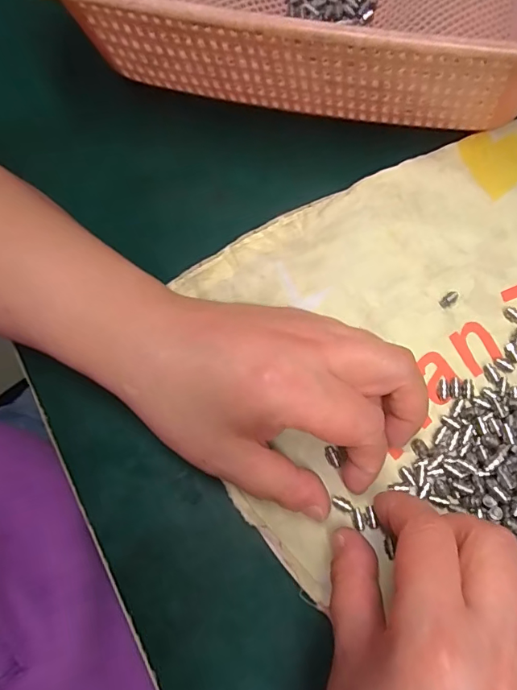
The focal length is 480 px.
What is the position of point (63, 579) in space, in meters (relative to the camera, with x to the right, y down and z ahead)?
(-0.079, 0.104, 0.224)

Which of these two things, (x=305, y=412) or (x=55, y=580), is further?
(x=55, y=580)

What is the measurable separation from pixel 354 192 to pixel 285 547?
18.1cm

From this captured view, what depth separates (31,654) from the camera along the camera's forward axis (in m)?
0.203

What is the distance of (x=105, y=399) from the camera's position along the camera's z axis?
0.820ft

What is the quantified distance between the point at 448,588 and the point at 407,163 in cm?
20.5

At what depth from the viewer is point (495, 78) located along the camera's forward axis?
0.689 feet

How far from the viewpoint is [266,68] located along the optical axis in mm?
245

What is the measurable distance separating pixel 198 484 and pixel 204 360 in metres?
0.073

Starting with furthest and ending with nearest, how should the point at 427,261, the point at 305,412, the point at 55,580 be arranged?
the point at 427,261
the point at 55,580
the point at 305,412

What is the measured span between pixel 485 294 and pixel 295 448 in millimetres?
126

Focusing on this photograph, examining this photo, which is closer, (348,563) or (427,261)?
(348,563)

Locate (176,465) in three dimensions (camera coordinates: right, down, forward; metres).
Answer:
(-0.034, 0.059, 0.238)

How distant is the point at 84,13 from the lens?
0.833ft

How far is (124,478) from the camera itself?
0.794 ft

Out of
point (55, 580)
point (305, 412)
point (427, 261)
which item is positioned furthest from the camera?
point (427, 261)

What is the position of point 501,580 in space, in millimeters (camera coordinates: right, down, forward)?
(84, 81, 145)

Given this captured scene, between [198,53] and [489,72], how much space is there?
5.48 inches

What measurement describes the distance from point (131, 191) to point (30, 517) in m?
0.177

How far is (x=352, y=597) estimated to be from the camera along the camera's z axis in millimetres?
178

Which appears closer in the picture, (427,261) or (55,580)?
(55,580)

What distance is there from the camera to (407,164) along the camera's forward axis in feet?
0.806

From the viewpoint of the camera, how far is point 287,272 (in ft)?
0.823
